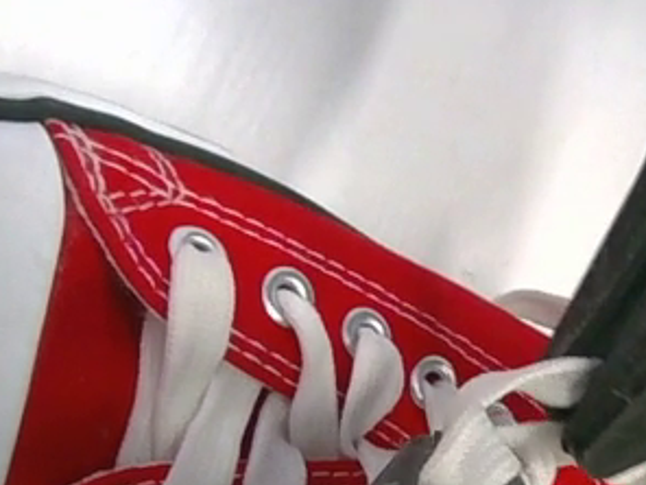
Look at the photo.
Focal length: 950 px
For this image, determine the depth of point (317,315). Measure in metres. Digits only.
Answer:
0.158
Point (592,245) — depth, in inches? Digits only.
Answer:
11.4
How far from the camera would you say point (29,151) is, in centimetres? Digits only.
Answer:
14.0
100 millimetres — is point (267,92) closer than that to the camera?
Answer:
no
